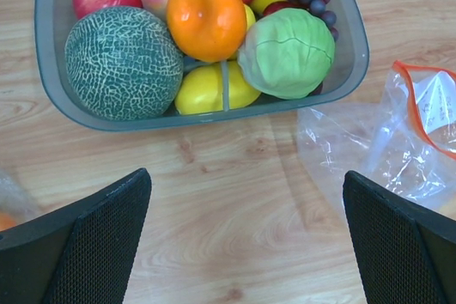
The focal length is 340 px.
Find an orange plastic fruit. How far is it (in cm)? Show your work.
Location: (205, 9)
Edges: (167, 18), (246, 18)
Size in pixels = 246 - 167 = 79 px
Physical size: about 7.8 cm
Depth = focal length * physical size / size in pixels = 340 * 7.8 / 79 = 33.6 cm
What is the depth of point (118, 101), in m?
0.314
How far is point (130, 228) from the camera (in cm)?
12.3
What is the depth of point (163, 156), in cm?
39.7
